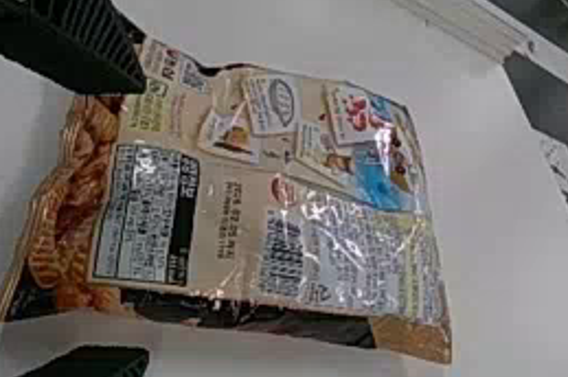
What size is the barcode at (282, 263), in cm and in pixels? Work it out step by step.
Real size: about 3.4 cm
Opposite edges: (278, 295), (288, 221)
Size in pixels = sqrt((288 - 278)^2 + (295 - 221)^2) = 75 px
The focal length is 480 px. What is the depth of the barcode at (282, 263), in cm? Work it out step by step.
Distance = focal length * real size / size in pixels = 480 * 3.4 / 75 = 21.8 cm
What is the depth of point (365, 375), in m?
0.254
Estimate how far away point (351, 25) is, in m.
0.460
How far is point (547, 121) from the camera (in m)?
2.907
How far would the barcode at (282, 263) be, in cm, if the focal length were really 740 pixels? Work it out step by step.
Distance = focal length * real size / size in pixels = 740 * 3.4 / 75 = 33.5 cm
